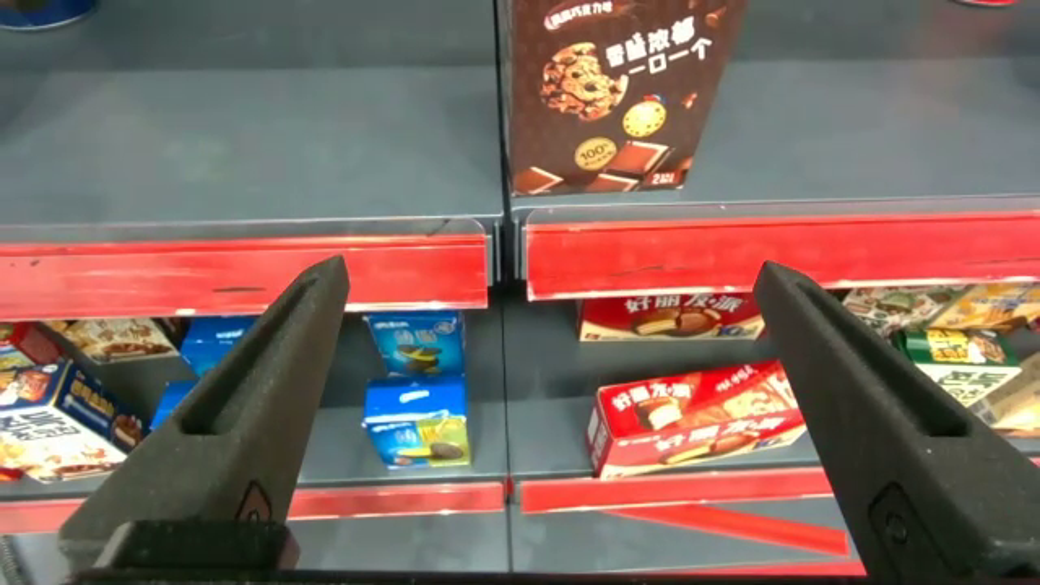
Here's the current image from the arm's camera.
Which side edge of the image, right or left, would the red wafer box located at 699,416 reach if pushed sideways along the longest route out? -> left
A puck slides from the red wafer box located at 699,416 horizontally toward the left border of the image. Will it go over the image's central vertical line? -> yes
